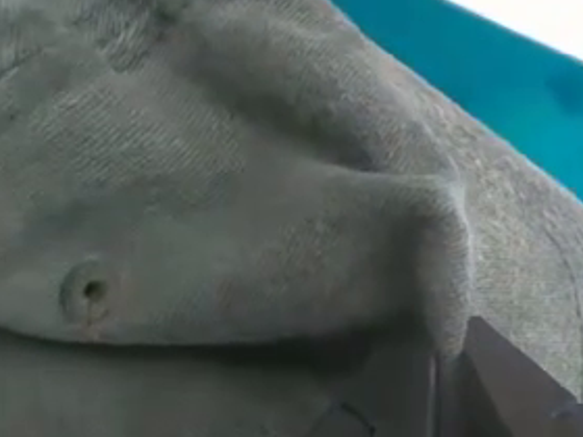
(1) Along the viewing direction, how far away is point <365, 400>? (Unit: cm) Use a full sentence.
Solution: The distance between the lens and point <365, 400> is 7.4 cm.
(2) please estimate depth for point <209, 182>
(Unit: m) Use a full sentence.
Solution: The depth of point <209, 182> is 0.122 m.
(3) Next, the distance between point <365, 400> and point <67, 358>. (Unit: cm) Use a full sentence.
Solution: Measured point to point, point <365, 400> and point <67, 358> are 6.9 cm apart.
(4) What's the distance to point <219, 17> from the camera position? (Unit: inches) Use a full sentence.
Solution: In camera coordinates, point <219, 17> has a depth of 5.0 in.
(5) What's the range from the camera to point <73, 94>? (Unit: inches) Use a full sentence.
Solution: The z-distance from the camera to point <73, 94> is 4.9 in.
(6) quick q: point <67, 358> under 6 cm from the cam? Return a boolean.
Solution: False
